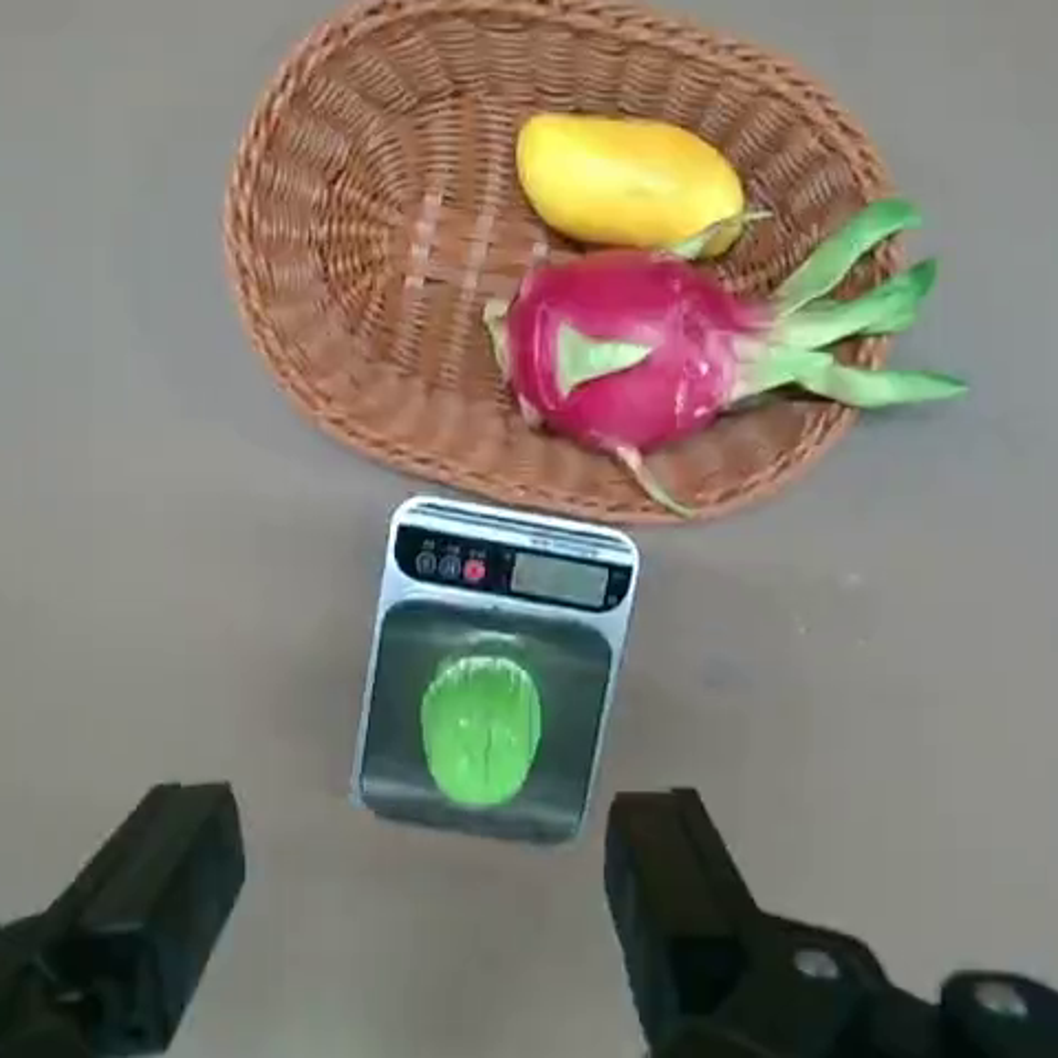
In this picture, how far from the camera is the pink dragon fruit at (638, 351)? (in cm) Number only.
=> 36.9
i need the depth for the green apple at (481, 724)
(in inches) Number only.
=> 17.3
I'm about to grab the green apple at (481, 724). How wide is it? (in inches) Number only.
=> 2.5
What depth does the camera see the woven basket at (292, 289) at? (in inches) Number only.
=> 18.5
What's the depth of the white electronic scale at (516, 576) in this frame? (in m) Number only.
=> 0.504
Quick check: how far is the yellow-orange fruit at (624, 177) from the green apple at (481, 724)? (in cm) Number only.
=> 28.3
